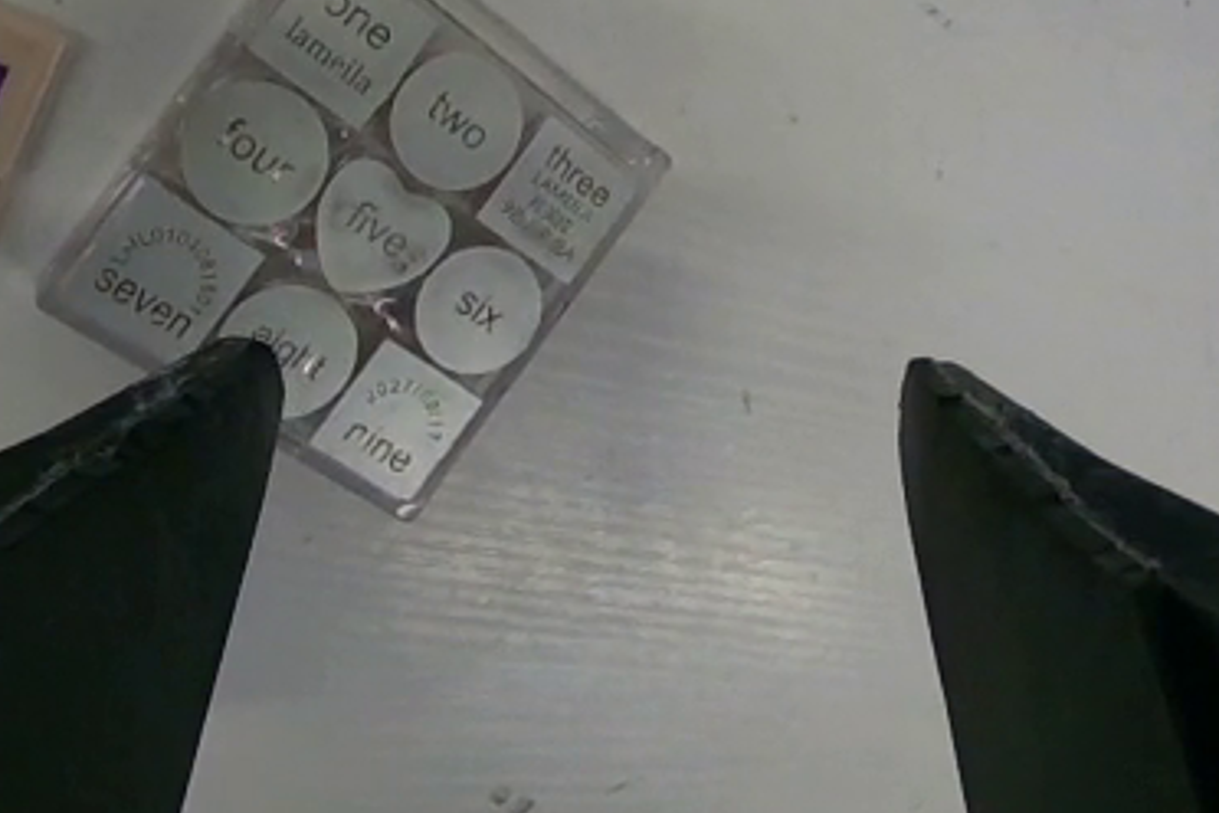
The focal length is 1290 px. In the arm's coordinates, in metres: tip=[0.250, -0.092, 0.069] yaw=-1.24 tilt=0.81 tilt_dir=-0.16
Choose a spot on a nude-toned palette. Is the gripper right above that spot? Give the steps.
Nude-toned palette: at (381, 191)
Where the gripper would land: (449, 289)
Gap right in the picture ≈ -0.009 m
Gap up in the picture ≈ 0.016 m
Picture right, in the arm's axes = (cos(yaw), sin(yaw)) = (cos(-1.24), sin(-1.24)) = (0.325, -0.946)
Picture up, in the arm's axes = (-sin(yaw), cos(yaw)) = (0.946, 0.325)
Move = gap right · picture right + gap up · picture up = -0.009 · (0.325, -0.946) + 0.016 · (0.946, 0.325) = (0.012, 0.014) m
New position = tip + move = (0.250, -0.092) + (0.012, 0.014) = (0.262, -0.078) m
Length of the move = √(0.012² + 0.014²) = 0.018 m
Lined up (within 0.02 m)? 0.018 < 0.02, so yes
